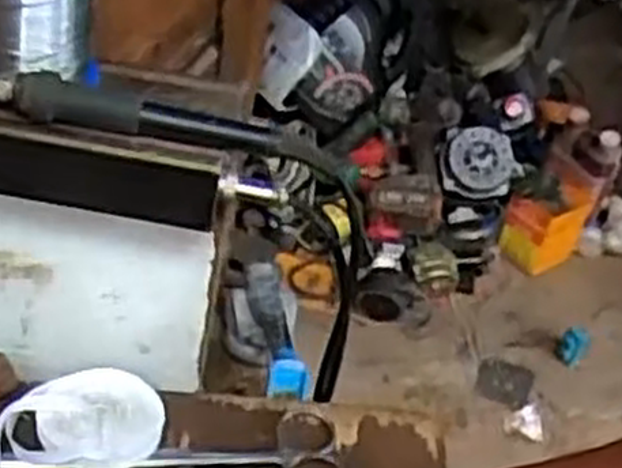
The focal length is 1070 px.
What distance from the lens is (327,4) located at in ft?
4.965

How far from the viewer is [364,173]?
64.94 inches

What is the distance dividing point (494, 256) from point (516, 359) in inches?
6.65

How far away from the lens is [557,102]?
6.010ft

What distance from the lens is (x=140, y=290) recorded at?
55.7 centimetres

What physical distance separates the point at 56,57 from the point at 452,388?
3.966ft

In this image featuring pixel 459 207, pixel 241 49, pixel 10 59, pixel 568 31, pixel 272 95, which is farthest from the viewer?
pixel 568 31

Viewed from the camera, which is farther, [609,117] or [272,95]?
[609,117]

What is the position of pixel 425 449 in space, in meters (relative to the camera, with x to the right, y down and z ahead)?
(0.060, 0.114, 0.571)

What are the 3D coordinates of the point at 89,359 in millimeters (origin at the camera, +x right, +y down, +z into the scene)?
(-124, 70, 587)

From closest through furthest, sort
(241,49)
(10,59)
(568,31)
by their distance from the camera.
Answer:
1. (10,59)
2. (241,49)
3. (568,31)

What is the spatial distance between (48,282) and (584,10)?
1.588 m

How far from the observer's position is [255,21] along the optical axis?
1.225 metres

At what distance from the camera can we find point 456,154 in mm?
1638

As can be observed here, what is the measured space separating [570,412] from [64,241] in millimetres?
1198

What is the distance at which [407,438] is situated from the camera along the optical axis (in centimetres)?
57.5

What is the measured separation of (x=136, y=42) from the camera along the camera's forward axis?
3.415 feet

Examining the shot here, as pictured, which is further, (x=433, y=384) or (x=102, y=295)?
(x=433, y=384)

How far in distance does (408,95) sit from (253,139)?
1.186m

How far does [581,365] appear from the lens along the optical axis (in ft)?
5.406

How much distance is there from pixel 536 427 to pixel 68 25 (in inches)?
48.69

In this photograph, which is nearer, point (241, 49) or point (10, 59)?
point (10, 59)

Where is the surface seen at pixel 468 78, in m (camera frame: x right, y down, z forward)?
(0.243, -0.241, 1.741)
